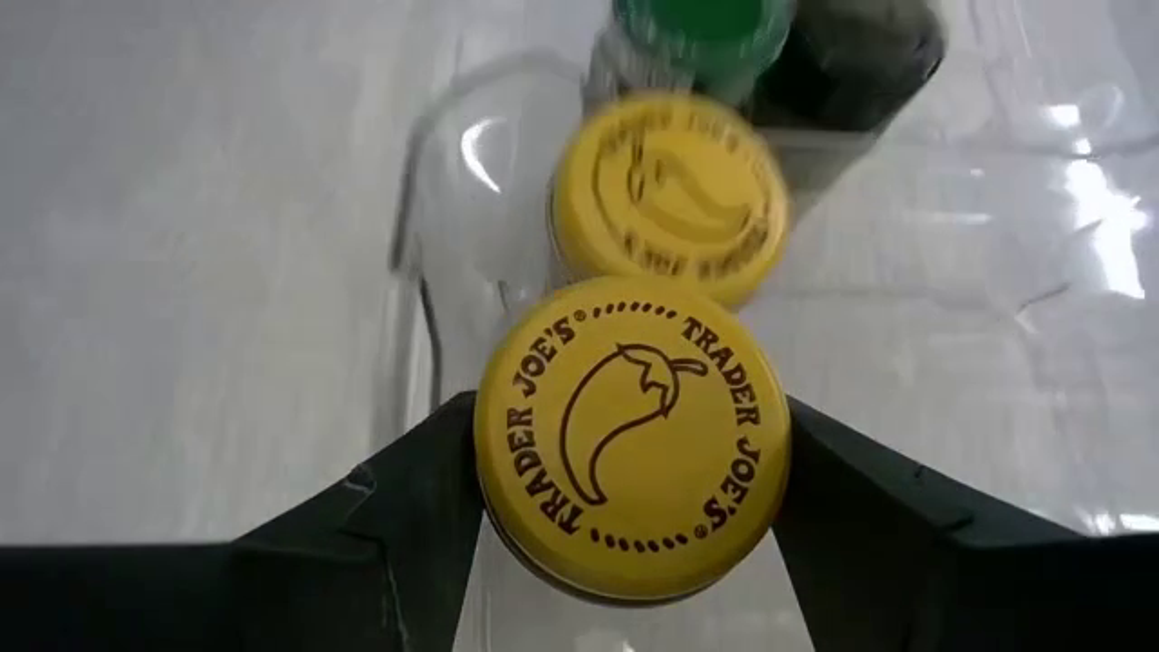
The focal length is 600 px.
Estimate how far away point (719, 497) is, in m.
0.084
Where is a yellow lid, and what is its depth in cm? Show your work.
Pixel: (634, 408)
Edges: (632, 278), (632, 600)
Size in the image = 600 - 278 = 322 px
Actual size: about 4.7 cm
Depth = focal length * actual size / size in the image = 600 * 4.7 / 322 = 8.8 cm
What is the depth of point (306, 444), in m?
0.202
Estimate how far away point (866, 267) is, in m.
0.251
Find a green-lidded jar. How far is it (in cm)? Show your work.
Pixel: (694, 46)
Edges: (593, 53), (777, 53)
Size in the image = 777 - 593 = 184 px
Actual size: about 4.5 cm
Depth = focal length * actual size / size in the image = 600 * 4.5 / 184 = 14.7 cm
